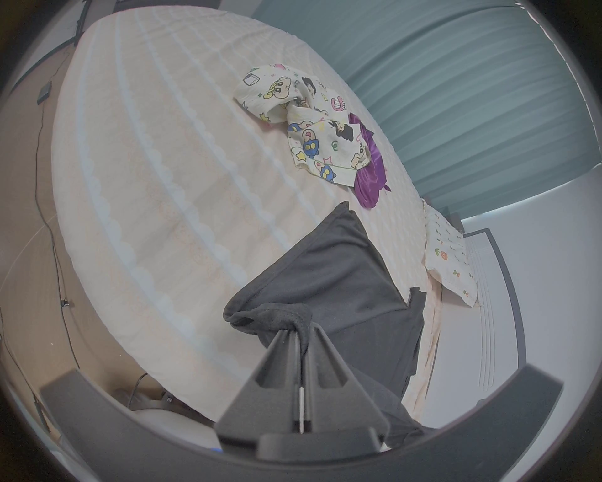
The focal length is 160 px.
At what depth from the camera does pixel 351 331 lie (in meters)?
0.239

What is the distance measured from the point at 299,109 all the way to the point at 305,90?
0.043 m

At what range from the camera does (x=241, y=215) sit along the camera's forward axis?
0.629 feet

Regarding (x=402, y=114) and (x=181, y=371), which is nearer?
(x=181, y=371)

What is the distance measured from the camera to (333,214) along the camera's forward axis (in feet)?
0.933

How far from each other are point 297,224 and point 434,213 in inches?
45.21

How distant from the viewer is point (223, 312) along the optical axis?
0.481ft

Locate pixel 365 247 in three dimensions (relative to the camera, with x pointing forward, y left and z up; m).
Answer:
(0.310, -0.128, -0.011)

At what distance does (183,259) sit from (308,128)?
0.283m

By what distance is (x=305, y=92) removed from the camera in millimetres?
225

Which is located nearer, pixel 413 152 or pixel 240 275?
pixel 240 275

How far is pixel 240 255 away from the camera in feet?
0.587

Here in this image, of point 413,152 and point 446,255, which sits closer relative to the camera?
point 446,255

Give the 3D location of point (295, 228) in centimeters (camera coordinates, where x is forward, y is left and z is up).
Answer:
(23.7, 0.7, 1.9)

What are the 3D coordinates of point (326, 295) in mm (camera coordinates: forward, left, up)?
(227, -38, -78)

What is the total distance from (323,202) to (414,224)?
2.008ft

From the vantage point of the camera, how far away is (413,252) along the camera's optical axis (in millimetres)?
552

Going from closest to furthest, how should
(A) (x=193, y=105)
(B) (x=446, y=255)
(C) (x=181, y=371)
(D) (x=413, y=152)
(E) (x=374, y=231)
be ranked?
(C) (x=181, y=371) → (A) (x=193, y=105) → (E) (x=374, y=231) → (B) (x=446, y=255) → (D) (x=413, y=152)

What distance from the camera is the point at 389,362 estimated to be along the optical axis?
0.964ft

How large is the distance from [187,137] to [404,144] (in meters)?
1.590

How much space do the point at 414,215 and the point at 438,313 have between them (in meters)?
0.536

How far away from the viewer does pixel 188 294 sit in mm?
134

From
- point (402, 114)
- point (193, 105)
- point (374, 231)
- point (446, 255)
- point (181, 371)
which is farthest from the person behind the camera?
point (402, 114)
